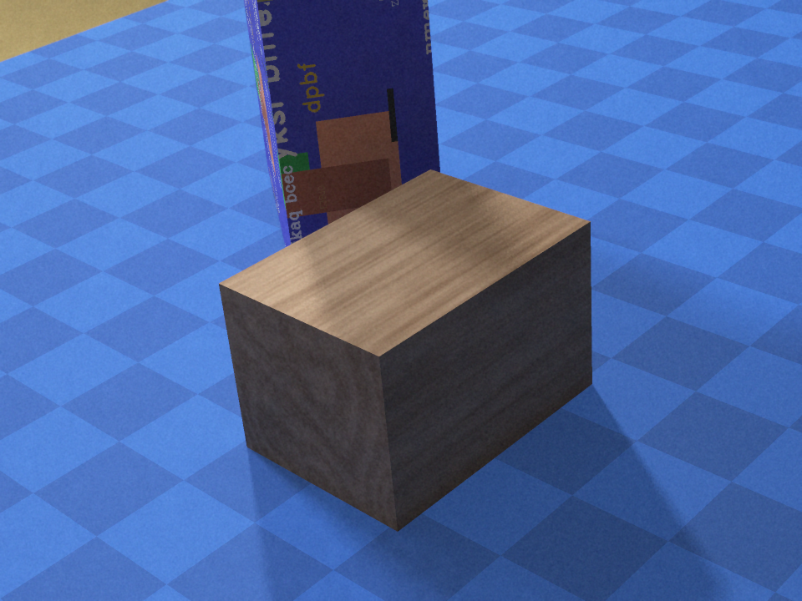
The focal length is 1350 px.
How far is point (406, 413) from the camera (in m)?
0.252
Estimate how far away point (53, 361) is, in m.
0.326
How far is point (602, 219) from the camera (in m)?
0.365
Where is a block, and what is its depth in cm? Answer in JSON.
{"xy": [411, 340], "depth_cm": 24.7}
